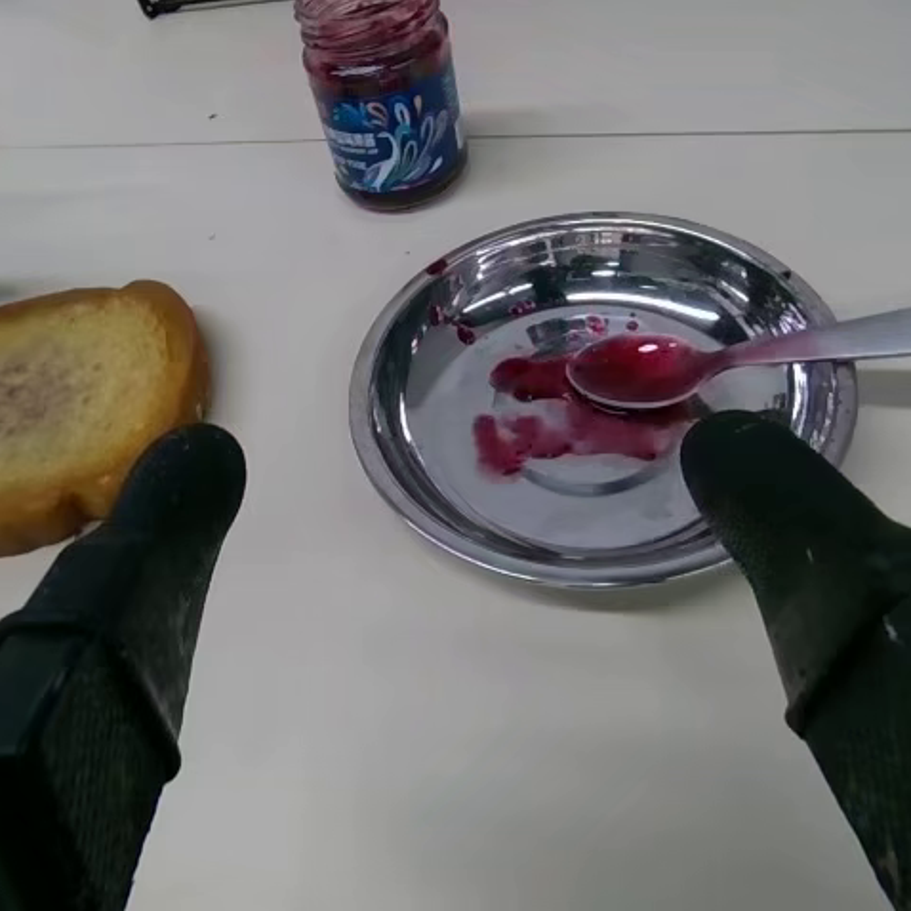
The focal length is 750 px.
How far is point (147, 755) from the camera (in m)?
0.075
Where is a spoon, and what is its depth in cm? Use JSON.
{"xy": [624, 372], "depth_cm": 24.1}
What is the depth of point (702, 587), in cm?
20.2
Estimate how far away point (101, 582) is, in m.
0.072
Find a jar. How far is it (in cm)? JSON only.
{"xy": [378, 52], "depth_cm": 27.1}
